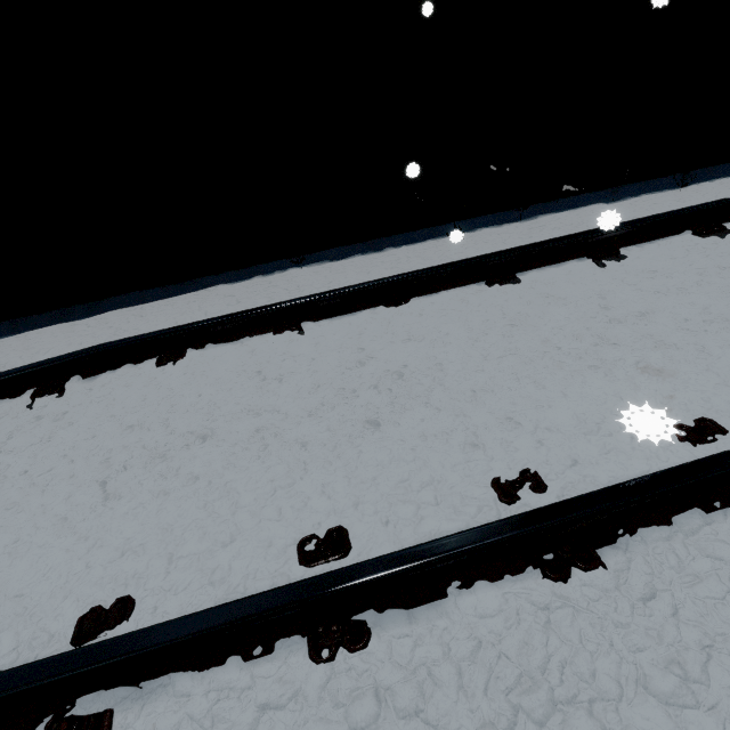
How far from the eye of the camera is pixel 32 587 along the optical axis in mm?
1503

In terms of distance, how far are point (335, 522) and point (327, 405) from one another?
28.8 inches

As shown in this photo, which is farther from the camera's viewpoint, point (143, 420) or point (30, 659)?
point (143, 420)

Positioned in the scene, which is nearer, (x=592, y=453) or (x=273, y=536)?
(x=273, y=536)

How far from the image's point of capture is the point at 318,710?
112 centimetres

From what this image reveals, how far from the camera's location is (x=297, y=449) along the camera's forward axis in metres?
1.89

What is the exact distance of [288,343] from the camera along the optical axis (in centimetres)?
272

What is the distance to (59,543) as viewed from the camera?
1650 mm

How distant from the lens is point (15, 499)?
1.90 metres

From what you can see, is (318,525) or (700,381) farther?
(700,381)

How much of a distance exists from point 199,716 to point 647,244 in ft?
13.6

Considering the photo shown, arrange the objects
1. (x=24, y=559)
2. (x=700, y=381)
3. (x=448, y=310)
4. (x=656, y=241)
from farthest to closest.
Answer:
(x=656, y=241) → (x=448, y=310) → (x=700, y=381) → (x=24, y=559)

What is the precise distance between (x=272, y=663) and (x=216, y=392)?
5.11 ft

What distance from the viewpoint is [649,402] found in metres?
1.84

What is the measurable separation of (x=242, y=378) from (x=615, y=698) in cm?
227

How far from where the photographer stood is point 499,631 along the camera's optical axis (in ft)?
3.94

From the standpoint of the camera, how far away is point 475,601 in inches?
49.6

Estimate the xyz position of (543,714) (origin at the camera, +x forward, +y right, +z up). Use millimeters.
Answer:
(1057, 517, -1012)

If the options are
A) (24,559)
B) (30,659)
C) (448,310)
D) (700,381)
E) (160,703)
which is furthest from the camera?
(448,310)

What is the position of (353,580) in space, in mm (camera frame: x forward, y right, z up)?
(1203, -39, -709)

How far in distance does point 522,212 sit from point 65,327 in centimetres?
527

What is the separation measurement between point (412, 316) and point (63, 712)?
254 centimetres

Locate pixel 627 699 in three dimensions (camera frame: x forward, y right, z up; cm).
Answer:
(107, 77, -98)
